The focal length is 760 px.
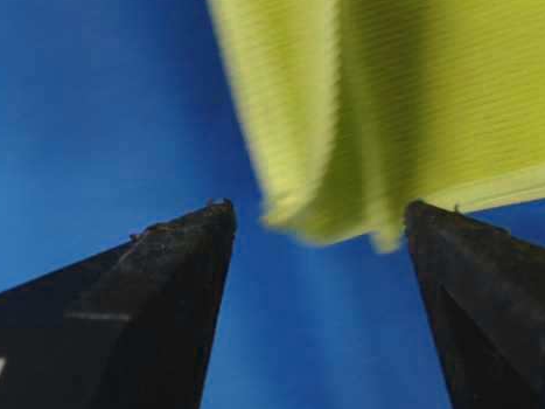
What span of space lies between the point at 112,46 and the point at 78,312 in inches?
5.67

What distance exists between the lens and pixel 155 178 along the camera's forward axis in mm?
219

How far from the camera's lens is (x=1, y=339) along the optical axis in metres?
0.079

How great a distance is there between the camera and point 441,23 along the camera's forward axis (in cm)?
20.6

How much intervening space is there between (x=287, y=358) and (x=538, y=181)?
0.287 feet

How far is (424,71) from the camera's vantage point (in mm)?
207

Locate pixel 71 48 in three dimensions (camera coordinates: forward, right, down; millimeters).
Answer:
(217, -57, -44)

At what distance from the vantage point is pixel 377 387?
0.222 meters

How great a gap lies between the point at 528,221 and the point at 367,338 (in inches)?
2.26

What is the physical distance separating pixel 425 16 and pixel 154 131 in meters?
0.082

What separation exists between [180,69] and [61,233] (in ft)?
0.192

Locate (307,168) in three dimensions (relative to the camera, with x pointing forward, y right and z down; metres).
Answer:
(0.208, 0.010, -0.010)

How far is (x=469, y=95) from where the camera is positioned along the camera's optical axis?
0.206 m

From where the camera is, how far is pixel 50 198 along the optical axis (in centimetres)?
22.2

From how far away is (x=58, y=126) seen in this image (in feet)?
0.720

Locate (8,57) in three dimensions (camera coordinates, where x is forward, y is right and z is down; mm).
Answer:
(219, -75, -42)

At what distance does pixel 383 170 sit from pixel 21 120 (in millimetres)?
104

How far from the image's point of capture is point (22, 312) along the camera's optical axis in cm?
8.6
